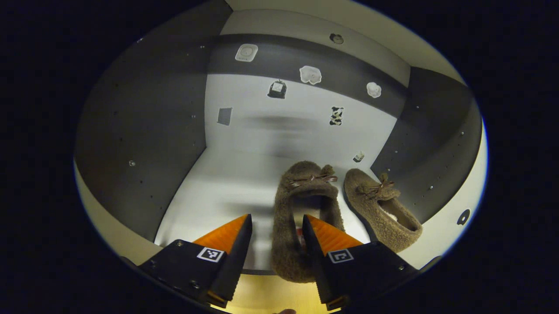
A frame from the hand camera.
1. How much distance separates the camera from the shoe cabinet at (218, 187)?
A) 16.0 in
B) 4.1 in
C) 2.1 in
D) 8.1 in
D
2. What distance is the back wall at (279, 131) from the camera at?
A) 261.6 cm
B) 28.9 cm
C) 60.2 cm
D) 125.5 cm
B
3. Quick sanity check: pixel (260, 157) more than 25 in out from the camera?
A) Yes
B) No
B
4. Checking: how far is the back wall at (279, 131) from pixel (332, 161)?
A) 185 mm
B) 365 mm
A
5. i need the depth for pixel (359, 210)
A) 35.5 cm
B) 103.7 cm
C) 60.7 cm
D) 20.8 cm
D
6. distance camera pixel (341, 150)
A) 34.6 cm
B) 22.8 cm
A
